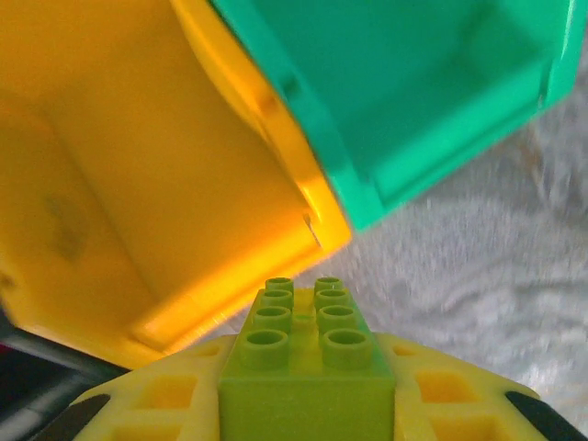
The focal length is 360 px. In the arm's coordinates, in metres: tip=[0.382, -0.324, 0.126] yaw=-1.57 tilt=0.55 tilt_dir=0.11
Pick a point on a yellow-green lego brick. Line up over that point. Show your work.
Yellow-green lego brick: at (305, 353)
Spot straight below the gripper: (303, 356)
Offset right in the picture: about 0.002 m
Offset up in the picture: about 0.008 m
Picture right, in the arm's axes = (cos(yaw), sin(yaw)) = (cos(-1.57), sin(-1.57)) = (0.001, -1.000)
Picture up, in the arm's axes = (-sin(yaw), cos(yaw)) = (1.000, 0.001)
Move = offset right * picture right + offset up * picture up = 0.002 * (0.001, -1.000) + 0.008 * (1.000, 0.001) = (0.008, -0.002) m
New position = tip + move = (0.382, -0.324) + (0.008, -0.002) = (0.390, -0.326) m
Length of the move = sqrt(0.008^2 + (-0.002)^2) = 0.008 m
Already lined up (within 0.02 m)? 0.008 < 0.02, so yes
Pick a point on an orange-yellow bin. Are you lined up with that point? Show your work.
Orange-yellow bin: at (139, 175)
Spot straight below the gripper: (303, 356)
Offset right in the picture: about -0.101 m
Offset up in the picture: about 0.073 m
Picture right, in the arm's axes = (cos(yaw), sin(yaw)) = (cos(-1.57), sin(-1.57)) = (0.001, -1.000)
Picture up, in the arm's axes = (-sin(yaw), cos(yaw)) = (1.000, 0.001)
Move = offset right * picture right + offset up * picture up = -0.101 * (0.001, -1.000) + 0.073 * (1.000, 0.001) = (0.073, 0.101) m
New position = tip + move = (0.382, -0.324) + (0.073, 0.101) = (0.455, -0.223) m
Length of the move = sqrt(0.073^2 + 0.101^2) = 0.125 m
Lined up (within 0.02 m)? 0.125 >= 0.02, so no
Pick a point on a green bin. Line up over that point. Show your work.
Green bin: at (413, 83)
Spot straight below the gripper: (303, 356)
Offset right in the picture: about 0.054 m
Offset up in the picture: about 0.121 m
Picture right, in the arm's axes = (cos(yaw), sin(yaw)) = (cos(-1.57), sin(-1.57)) = (0.001, -1.000)
Picture up, in the arm's axes = (-sin(yaw), cos(yaw)) = (1.000, 0.001)
Move = offset right * picture right + offset up * picture up = 0.054 * (0.001, -1.000) + 0.121 * (1.000, 0.001) = (0.121, -0.054) m
New position = tip + move = (0.382, -0.324) + (0.121, -0.054) = (0.503, -0.378) m
Length of the move = sqrt(0.121^2 + (-0.054)^2) = 0.133 m
Already lined up (within 0.02 m)? 0.133 >= 0.02, so no
